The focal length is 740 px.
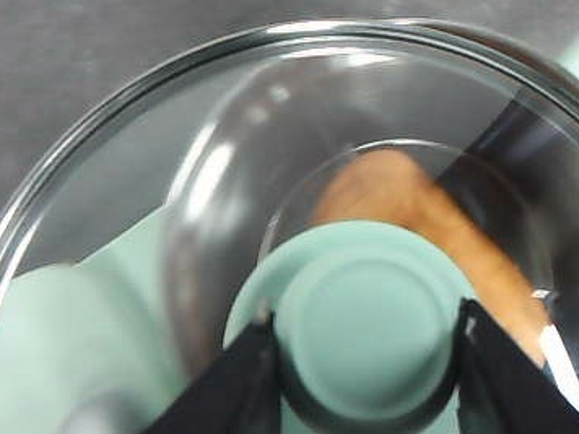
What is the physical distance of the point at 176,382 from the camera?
0.29 meters

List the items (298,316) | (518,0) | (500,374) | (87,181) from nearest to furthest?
(500,374) < (298,316) < (87,181) < (518,0)

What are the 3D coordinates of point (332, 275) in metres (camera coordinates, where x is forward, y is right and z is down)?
(0.116, 0.007, 0.009)

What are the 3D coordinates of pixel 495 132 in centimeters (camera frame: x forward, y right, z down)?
(17.3, 4.9, -2.0)

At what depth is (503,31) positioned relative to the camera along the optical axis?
1.288ft

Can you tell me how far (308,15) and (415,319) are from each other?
1.055 ft

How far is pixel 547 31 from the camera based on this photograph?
1.284 ft

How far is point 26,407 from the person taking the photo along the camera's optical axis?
277mm

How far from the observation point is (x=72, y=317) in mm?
287

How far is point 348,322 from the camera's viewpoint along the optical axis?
11.4 centimetres

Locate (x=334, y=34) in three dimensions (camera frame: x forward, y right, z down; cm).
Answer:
(17.0, 1.0, -4.3)

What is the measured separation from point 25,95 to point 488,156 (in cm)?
30.6

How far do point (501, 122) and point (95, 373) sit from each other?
0.583 feet

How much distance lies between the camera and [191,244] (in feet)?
0.63

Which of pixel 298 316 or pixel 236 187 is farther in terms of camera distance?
pixel 236 187

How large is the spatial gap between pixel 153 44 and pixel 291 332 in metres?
0.33

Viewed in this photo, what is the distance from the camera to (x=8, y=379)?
11.05 inches

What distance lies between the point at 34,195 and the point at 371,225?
0.266ft

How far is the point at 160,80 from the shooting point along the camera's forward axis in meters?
0.17

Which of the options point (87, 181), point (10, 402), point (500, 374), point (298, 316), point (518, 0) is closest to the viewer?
point (500, 374)

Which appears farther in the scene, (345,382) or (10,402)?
(10,402)

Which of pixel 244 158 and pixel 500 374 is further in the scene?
pixel 244 158

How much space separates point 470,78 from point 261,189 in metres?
0.06
